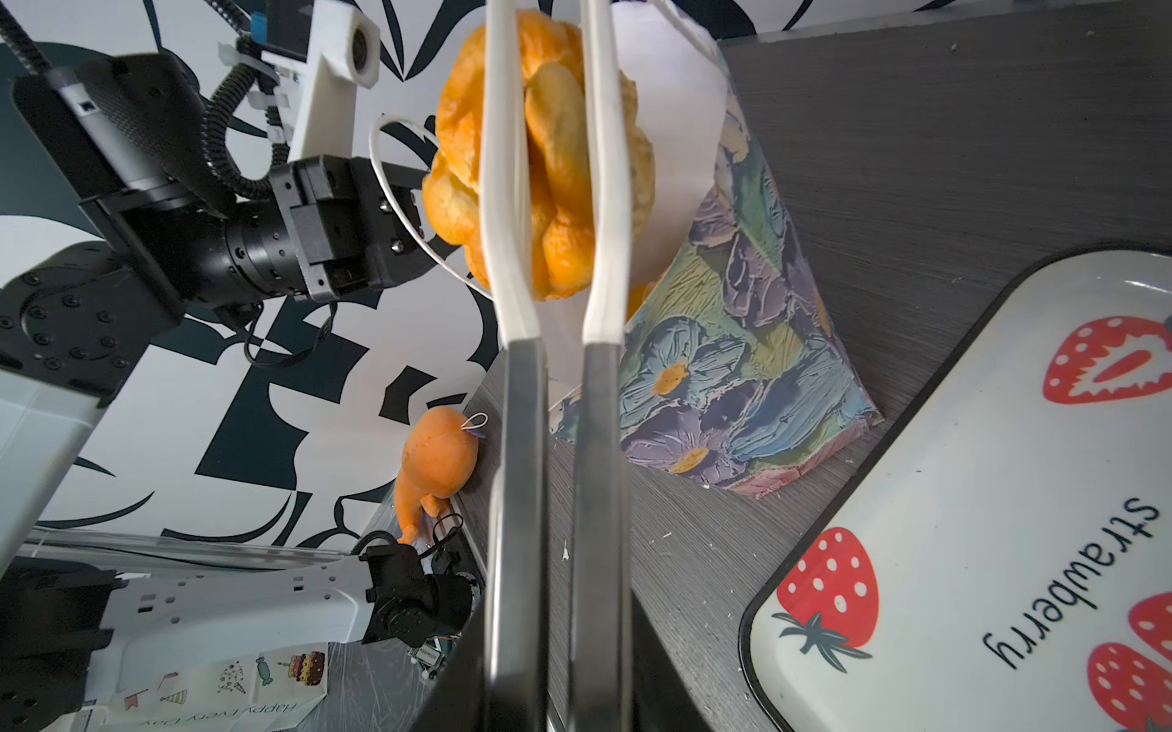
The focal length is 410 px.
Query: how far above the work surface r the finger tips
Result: Approx. 29.5 cm.
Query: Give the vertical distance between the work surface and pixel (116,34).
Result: Approx. 49.9 cm.
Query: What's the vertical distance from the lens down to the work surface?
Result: Approx. 37.4 cm.
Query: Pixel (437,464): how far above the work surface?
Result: Approx. 6.8 cm.
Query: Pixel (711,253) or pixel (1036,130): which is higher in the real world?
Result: Pixel (711,253).
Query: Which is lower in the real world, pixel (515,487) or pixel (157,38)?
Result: Pixel (515,487).
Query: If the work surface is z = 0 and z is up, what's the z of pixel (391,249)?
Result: Approx. 30.4 cm.
